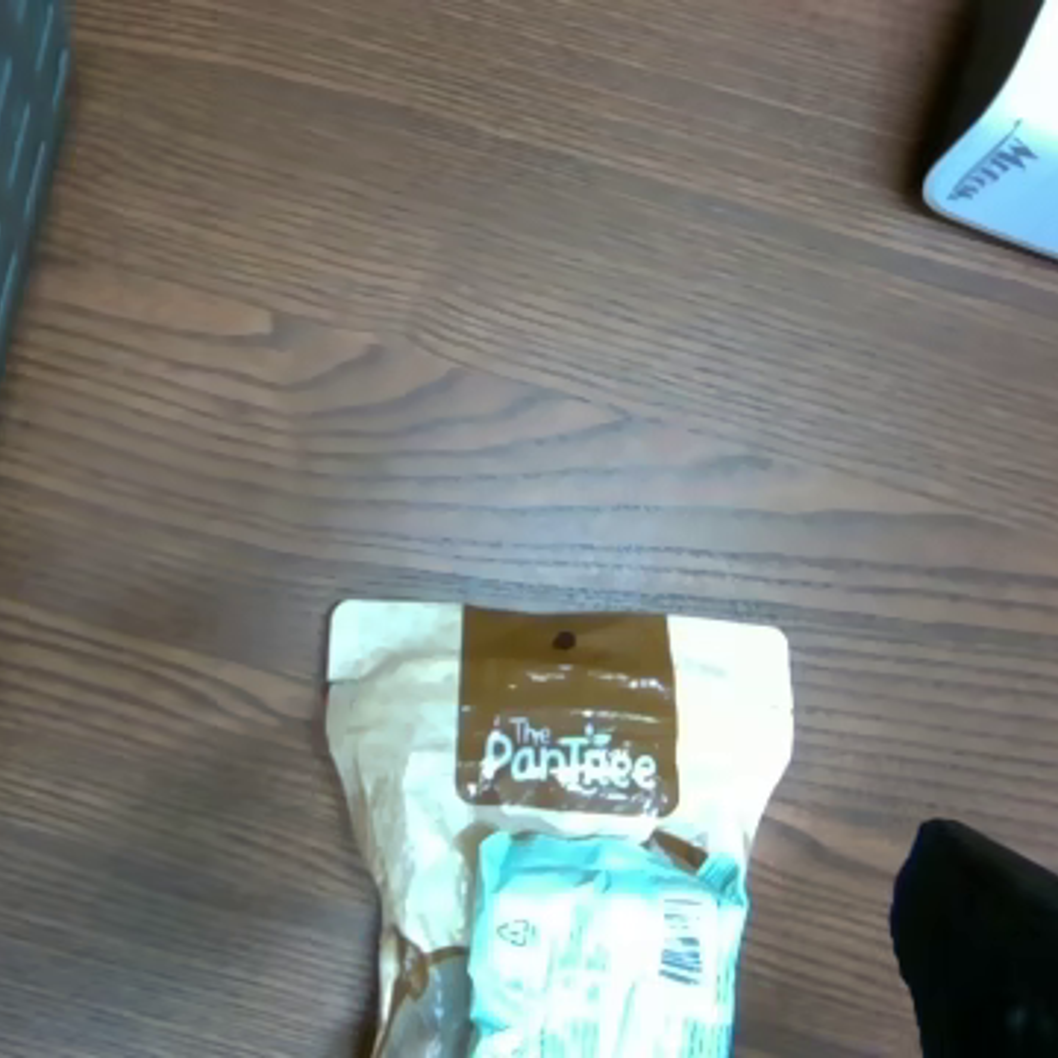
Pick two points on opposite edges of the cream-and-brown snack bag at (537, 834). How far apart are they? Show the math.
True size ≈ 12.6 cm
Edges: (355, 828), (752, 843)
Apparent size = √((752 − 355)² + (843 − 828)²) = 397 px
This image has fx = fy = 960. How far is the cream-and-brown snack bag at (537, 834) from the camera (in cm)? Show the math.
Depth = focal length × true size / apparent size = 960 × 12.6 / 397 = 30.5 cm
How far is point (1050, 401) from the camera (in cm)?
35.7
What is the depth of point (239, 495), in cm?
33.4
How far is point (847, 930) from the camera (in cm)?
33.2
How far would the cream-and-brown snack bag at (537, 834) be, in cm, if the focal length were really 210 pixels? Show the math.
Depth = focal length × true size / apparent size = 210 × 12.6 / 397 = 6.7 cm
